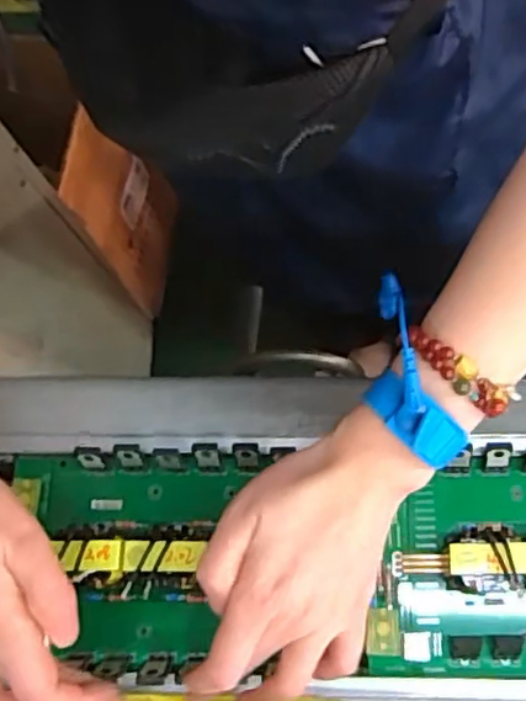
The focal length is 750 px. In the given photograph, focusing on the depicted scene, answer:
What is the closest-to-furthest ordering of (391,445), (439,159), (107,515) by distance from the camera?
(391,445) → (107,515) → (439,159)

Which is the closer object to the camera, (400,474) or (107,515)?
(400,474)

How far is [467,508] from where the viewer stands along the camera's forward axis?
42.6 centimetres

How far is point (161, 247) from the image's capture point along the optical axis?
129.5cm

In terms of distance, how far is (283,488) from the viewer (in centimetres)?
33.9

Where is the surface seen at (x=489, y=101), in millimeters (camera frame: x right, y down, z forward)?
(157, -172, 510)

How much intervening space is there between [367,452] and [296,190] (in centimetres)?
35.1

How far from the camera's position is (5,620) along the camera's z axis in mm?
339

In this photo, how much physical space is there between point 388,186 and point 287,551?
1.177 feet

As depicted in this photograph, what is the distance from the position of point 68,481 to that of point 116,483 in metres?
0.03

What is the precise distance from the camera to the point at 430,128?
1.639 feet

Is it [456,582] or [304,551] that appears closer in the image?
[304,551]

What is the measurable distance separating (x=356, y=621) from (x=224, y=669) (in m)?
0.07

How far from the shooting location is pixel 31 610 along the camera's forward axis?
34.1 centimetres

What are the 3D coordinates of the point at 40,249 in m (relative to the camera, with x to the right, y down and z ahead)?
(-0.238, -0.108, 0.860)

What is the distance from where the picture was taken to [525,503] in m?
0.42

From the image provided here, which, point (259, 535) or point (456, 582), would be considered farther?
point (456, 582)

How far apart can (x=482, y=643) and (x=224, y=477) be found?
0.582 feet

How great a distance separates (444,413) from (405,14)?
0.820ft

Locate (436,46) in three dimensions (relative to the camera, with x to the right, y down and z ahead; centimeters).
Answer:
(10.5, -18.1, 44.7)

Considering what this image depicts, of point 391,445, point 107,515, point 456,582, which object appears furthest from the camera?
point 107,515

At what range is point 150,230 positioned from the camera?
1.25 m

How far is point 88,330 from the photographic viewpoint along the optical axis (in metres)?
1.00
